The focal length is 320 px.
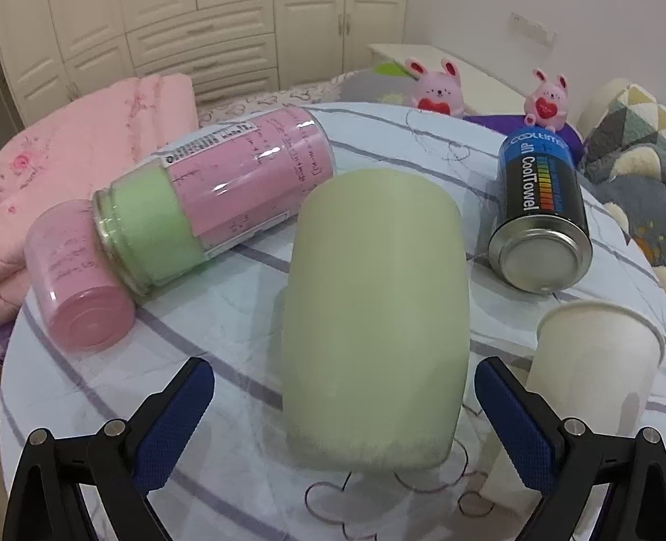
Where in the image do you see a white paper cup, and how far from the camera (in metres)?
(596, 368), 0.085 metres

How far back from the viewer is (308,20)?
134.6cm

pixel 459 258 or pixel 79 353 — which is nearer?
pixel 459 258

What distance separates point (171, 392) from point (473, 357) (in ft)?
0.459

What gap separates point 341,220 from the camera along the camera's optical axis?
0.114m

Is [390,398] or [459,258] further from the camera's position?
[459,258]

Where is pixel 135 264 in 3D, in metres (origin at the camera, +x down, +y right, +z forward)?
(-0.003, -0.099, 0.137)

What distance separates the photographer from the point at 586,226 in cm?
13.6

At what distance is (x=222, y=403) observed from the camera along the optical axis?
0.137 metres

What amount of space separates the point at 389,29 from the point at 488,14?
75.4 centimetres

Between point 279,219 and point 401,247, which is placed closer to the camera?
point 401,247

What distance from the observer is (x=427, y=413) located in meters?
0.086

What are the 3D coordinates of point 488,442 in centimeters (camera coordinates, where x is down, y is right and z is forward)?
(8.2, 7.3, 12.3)

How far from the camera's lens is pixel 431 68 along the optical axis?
1.107 m

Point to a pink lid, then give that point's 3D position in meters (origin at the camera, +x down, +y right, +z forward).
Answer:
(75, 284), at (0.007, -0.126, 0.118)

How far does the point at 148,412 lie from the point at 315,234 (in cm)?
8.4

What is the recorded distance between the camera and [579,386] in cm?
8.7

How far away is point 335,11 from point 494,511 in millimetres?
1984

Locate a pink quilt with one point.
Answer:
(40, 177)

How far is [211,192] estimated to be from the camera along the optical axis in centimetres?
14.8

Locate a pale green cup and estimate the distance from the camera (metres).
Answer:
[375,321], 0.095 metres

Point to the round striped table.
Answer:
(226, 486)
